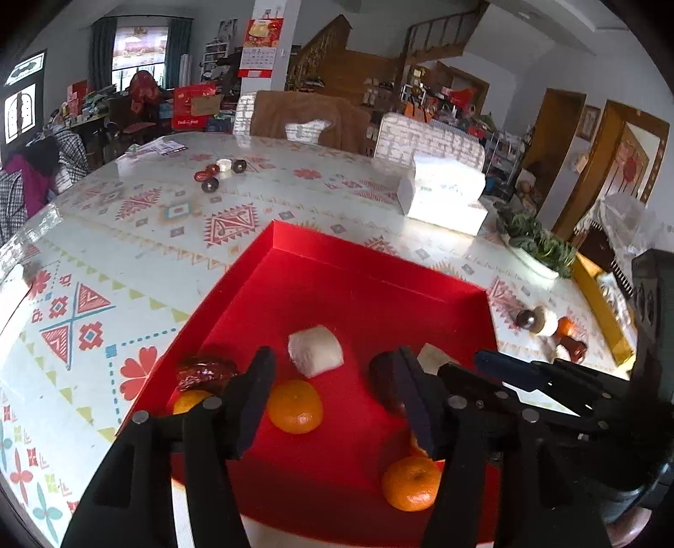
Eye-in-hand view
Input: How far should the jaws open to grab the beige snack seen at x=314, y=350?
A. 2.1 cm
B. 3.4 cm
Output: B
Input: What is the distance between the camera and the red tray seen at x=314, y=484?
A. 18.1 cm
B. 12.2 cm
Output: B
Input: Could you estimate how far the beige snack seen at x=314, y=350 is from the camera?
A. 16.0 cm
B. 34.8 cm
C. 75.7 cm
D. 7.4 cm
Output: A
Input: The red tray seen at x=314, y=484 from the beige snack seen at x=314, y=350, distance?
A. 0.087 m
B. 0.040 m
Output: A
